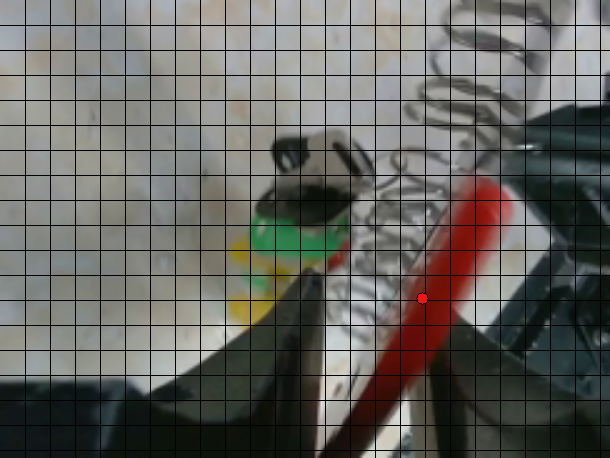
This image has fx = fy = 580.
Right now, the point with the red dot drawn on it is 5.6 cm from the gripper tips.
